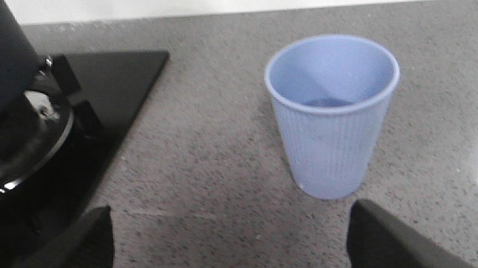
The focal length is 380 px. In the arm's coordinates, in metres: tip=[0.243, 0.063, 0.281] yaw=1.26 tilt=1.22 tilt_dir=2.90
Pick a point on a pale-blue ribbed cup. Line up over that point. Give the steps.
Pale-blue ribbed cup: at (332, 83)
Spot straight below the gripper: below the image
Error right in the image ≈ 0.063 m
Error up in the image ≈ 0.169 m
Image right, in the arm's axes = (cos(yaw), sin(yaw)) = (cos(1.26), sin(1.26)) = (0.306, 0.952)
Image up, in the arm's axes = (-sin(yaw), cos(yaw)) = (-0.952, 0.306)
Move = error right * image right + error up * image up = 0.063 * (0.306, 0.952) + 0.169 * (-0.952, 0.306) = (-0.142, 0.112) m
New position = tip + move = (0.243, 0.063) + (-0.142, 0.112) = (0.101, 0.175) m
Distance to move = sqrt((-0.142)^2 + 0.112^2) = 0.181 m
Already lined up (within 0.02 m)? 0.181 >= 0.02, so no
